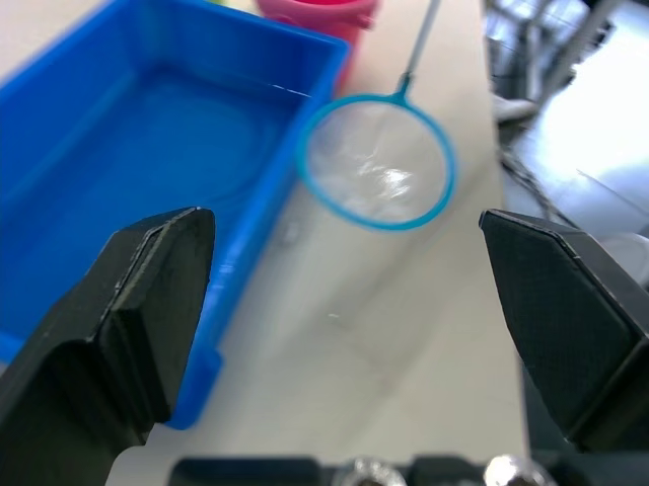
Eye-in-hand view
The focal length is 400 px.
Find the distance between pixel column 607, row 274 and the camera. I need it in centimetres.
6.4
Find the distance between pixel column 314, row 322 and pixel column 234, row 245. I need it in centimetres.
7.3
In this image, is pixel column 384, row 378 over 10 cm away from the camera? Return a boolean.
True
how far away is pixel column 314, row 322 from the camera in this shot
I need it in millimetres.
248
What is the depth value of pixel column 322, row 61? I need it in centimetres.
30.1
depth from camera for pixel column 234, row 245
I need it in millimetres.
213
